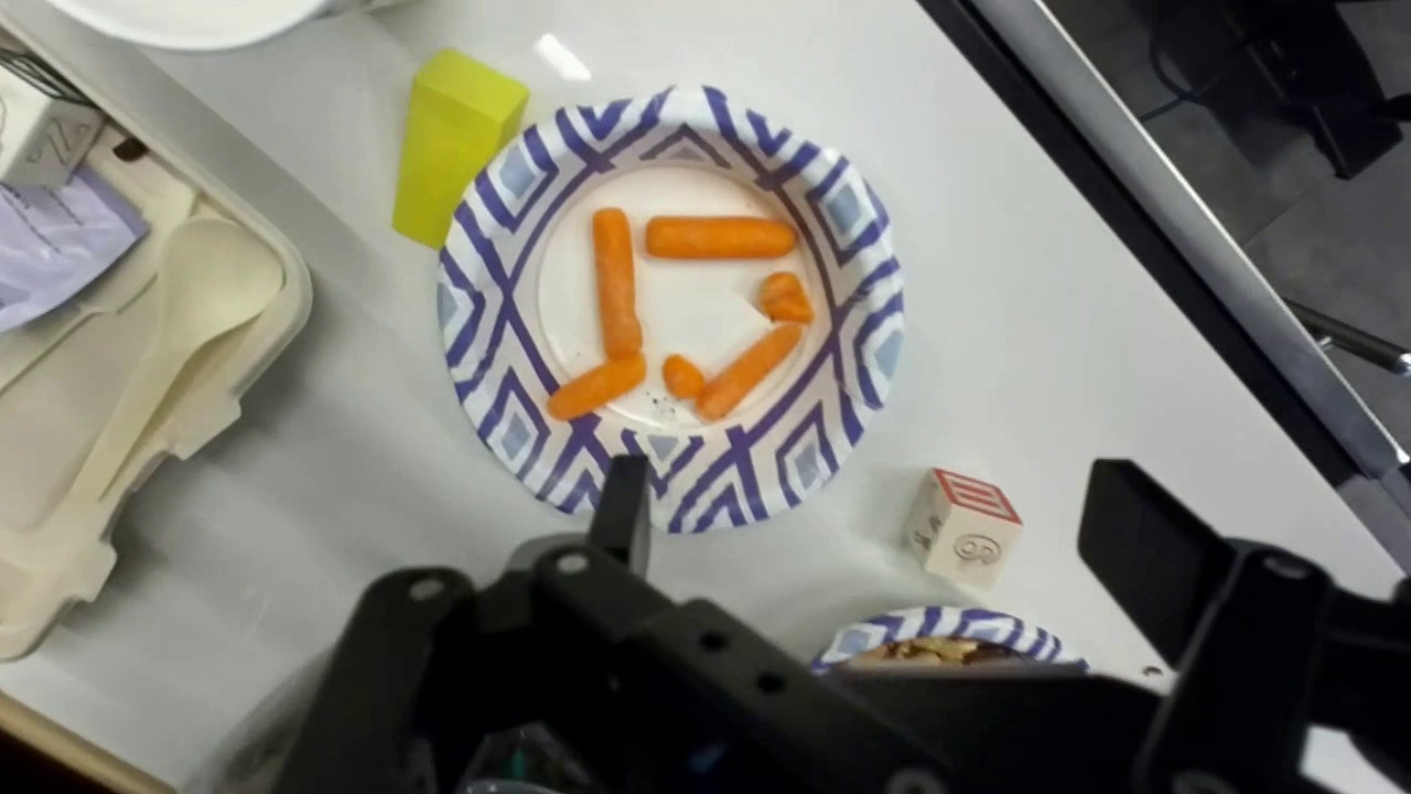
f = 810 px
**The arm sets a ruler down so it separates the letter block at <965, 530> from the yellow block at <456, 142>. Which side of the ruler is the letter block at <965, 530> on in the image, left or right?
(a) left (b) right**
b

**If this photo were rotated 90 degrees counterclockwise, would the yellow block at <456, 142> end up above or below the letter block at <965, 530>?
(a) below (b) above**
a

